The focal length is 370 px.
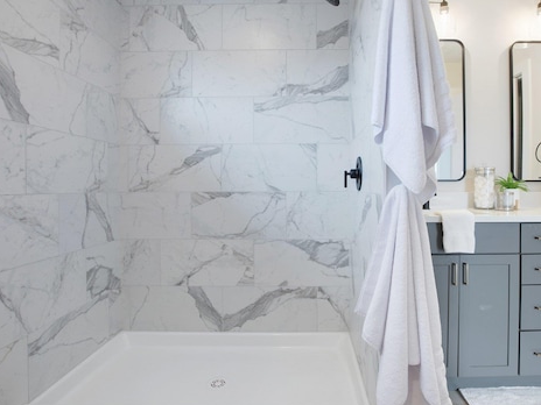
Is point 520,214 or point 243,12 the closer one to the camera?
point 520,214

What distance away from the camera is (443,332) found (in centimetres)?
180

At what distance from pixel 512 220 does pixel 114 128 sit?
229 centimetres

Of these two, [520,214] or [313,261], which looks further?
[313,261]

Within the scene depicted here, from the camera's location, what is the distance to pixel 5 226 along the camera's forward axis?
1.53m

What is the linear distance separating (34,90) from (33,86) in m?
0.01

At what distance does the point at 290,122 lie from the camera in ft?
7.28

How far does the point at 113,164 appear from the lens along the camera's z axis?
2.28 m

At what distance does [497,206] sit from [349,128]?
3.54 feet

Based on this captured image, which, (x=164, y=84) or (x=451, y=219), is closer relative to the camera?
(x=451, y=219)

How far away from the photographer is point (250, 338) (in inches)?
88.7

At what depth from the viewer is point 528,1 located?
7.25 feet

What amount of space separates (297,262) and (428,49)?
4.84 ft

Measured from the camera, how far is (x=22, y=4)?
160cm

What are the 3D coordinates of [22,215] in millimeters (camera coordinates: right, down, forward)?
(-995, 52, 1616)

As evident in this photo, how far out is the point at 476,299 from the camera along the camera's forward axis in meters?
1.80

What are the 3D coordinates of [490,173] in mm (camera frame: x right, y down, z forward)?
(1389, -180, 2175)

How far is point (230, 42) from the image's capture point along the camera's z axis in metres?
2.25

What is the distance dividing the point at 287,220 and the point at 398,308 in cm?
122

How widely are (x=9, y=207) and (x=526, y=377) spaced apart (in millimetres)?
2595

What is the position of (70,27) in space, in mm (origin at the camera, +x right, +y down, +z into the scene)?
(-966, -861, 1892)
